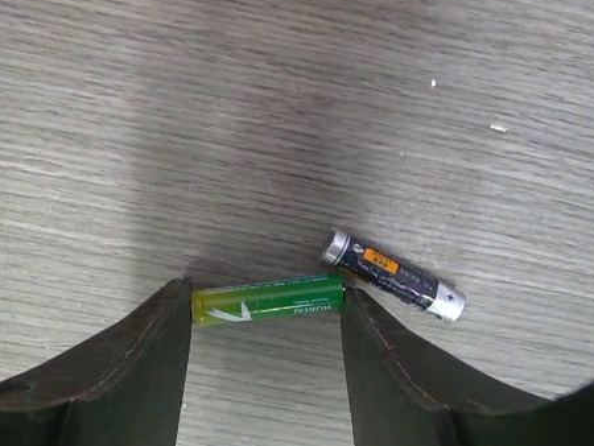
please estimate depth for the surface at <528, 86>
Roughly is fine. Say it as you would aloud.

one hundred forty millimetres

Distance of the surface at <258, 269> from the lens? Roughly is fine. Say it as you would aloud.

one hundred forty-nine millimetres

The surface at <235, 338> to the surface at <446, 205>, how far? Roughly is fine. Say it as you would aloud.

seventy-two millimetres

